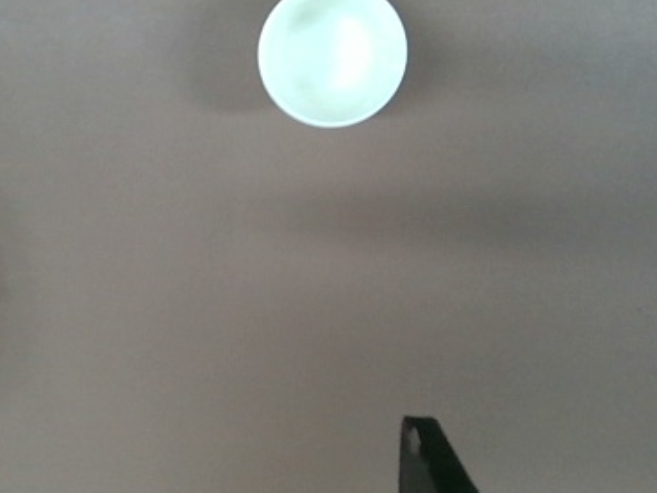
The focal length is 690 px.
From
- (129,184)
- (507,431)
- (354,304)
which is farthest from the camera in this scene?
(507,431)

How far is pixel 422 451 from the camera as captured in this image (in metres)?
0.139

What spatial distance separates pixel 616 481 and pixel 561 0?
34.6 cm

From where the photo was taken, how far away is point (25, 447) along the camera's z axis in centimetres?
50.1

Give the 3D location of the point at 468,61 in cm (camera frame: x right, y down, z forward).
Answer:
(8.8, -11.8, 44.8)

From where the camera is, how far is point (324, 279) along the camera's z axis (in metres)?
0.482

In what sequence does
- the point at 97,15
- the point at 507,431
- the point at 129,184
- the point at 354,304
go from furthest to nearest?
the point at 507,431 → the point at 354,304 → the point at 129,184 → the point at 97,15

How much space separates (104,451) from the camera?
50.7 centimetres

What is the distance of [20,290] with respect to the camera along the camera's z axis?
0.465 metres

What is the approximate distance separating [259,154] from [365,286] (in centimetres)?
11.7

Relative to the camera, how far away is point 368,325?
0.495 metres

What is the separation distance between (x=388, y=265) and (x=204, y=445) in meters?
0.189

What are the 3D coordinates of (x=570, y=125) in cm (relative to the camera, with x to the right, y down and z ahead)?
(15.5, -7.9, 46.6)

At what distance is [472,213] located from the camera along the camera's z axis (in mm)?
478

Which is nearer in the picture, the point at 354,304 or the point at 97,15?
the point at 97,15

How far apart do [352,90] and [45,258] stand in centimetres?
23.8

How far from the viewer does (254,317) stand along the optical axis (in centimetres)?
48.6

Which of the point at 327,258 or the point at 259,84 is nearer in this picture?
the point at 259,84

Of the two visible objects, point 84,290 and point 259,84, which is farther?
point 84,290

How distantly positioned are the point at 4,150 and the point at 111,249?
3.83 inches

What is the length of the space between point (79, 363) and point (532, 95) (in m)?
0.359

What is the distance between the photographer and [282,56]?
39.9 centimetres

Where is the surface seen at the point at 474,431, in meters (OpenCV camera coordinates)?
(0.102, 0.132, 0.526)
